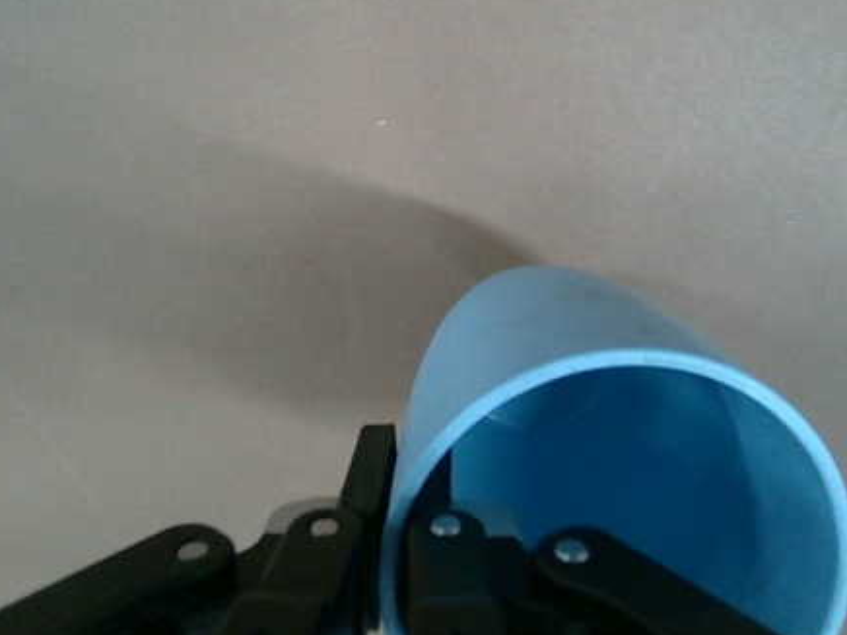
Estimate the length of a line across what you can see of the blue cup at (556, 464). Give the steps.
True span ≈ 7.1 cm
Endpoints: (396, 467), (831, 459)
Span in the image = √((831 − 396)² + (467 − 459)²) = 435 px
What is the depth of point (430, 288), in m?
0.234
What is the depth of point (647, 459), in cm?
19.5
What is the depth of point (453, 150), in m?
0.226
